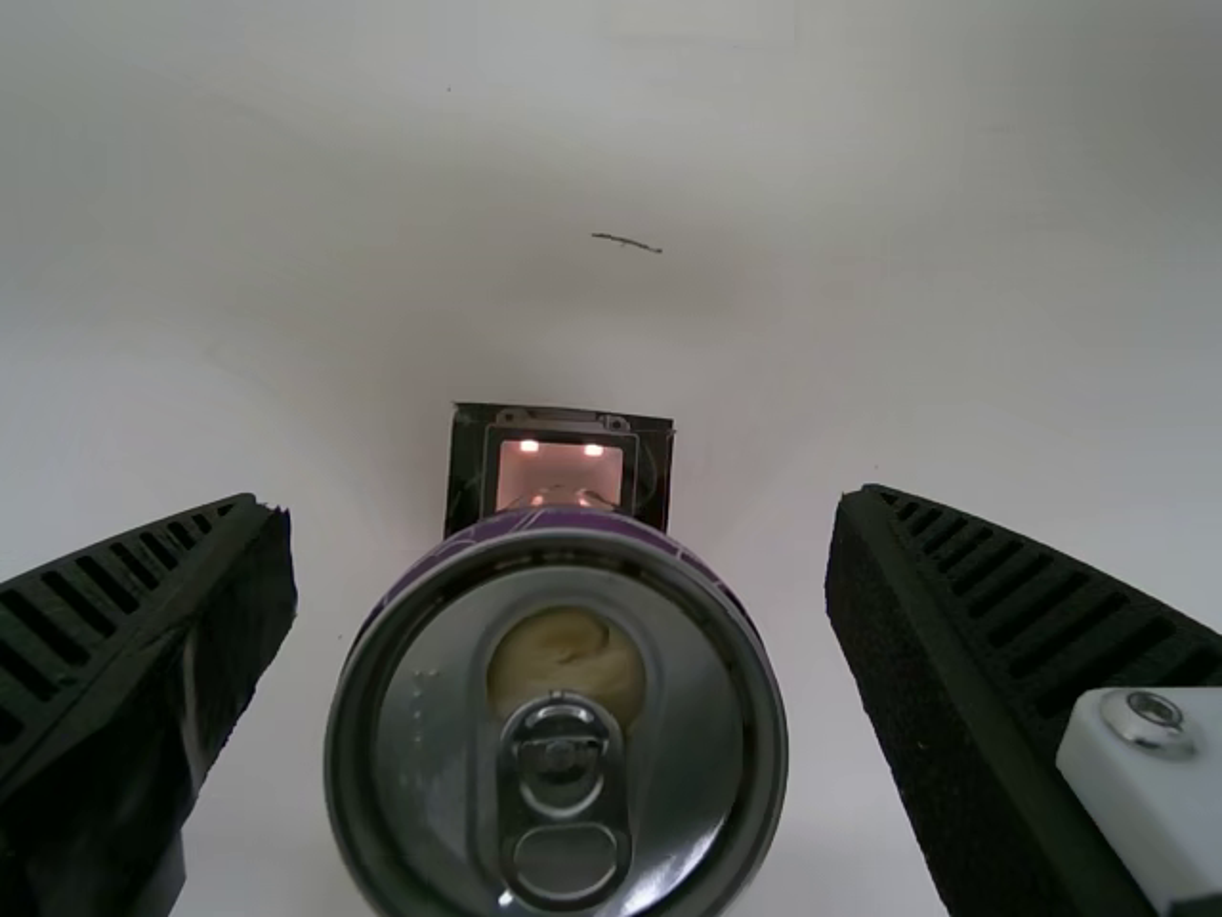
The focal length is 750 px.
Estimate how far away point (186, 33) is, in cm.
23.4
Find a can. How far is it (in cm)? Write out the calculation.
Location: (558, 740)
Opposite edges: (331, 711), (783, 711)
Size in the image = 783 - 331 = 452 px
Physical size ~ 5.6 cm
Distance from the camera = focal length * physical size / size in the image = 750 * 5.6 / 452 = 9.3 cm
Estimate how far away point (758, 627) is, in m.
0.24
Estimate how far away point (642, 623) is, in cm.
9.1
